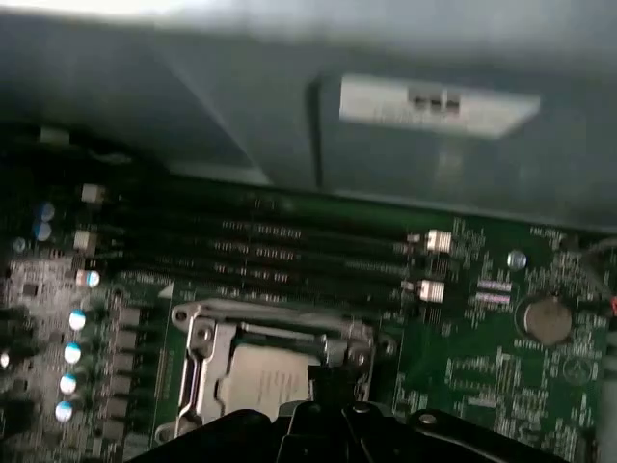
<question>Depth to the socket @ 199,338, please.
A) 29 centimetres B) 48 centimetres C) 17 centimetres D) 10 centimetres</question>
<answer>C</answer>
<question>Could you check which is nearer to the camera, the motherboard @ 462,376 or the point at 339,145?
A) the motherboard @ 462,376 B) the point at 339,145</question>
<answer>B</answer>
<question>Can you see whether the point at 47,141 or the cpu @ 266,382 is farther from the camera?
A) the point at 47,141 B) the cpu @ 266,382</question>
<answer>B</answer>
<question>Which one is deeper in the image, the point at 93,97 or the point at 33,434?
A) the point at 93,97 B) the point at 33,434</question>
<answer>B</answer>
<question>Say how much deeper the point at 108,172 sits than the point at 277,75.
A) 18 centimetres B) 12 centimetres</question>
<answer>B</answer>
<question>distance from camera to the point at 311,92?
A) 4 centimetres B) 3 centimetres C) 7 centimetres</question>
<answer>C</answer>
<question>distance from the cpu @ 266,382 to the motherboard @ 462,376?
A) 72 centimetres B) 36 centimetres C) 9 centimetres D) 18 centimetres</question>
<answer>C</answer>
